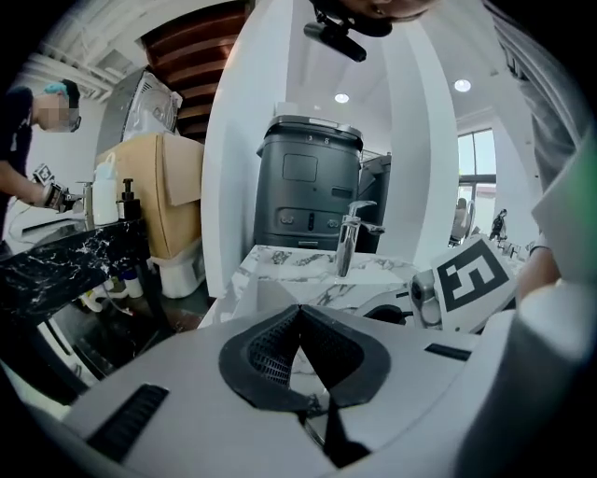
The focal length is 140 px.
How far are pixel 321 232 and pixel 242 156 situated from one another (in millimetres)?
657

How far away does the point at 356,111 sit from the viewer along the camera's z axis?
3.041m

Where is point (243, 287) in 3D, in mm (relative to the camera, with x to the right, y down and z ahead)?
(-76, 72, 189)

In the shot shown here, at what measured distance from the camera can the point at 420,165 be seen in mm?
406

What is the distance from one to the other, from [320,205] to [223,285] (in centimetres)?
65.3

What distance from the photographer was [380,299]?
16.2 cm

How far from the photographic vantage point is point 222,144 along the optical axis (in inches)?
20.16

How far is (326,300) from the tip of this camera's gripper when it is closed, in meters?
0.228

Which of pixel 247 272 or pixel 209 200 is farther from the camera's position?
pixel 209 200

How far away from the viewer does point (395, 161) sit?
0.550m

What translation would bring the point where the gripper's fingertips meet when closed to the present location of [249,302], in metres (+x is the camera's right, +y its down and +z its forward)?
(-0.087, 0.055, 0.105)

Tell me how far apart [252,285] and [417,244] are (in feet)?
1.832

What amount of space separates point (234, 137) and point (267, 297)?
2.496 feet

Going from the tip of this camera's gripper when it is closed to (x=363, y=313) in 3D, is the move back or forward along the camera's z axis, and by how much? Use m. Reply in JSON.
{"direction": "forward", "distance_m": 0.049}

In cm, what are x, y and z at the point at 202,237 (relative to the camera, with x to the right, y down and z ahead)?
(-45.7, 0.2, 60.9)

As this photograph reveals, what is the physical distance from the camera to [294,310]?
0.310 ft

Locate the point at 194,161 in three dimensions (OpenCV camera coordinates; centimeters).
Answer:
(-44.2, -32.5, 48.5)

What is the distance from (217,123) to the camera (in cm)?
48.4

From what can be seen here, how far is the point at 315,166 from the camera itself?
639 mm

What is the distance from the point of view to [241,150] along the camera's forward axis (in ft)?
2.351

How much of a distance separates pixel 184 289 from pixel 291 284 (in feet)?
2.988

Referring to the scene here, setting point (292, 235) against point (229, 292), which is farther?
point (292, 235)

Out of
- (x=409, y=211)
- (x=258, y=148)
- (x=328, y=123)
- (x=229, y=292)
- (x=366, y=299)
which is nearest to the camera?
(x=229, y=292)

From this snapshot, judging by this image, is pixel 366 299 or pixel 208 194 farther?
pixel 208 194

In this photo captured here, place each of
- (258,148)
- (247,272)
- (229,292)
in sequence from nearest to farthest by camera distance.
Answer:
(229,292)
(247,272)
(258,148)

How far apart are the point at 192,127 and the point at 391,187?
2.820 m

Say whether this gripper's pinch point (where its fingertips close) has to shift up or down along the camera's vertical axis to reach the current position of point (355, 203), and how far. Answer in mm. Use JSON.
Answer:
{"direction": "up", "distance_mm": 128}
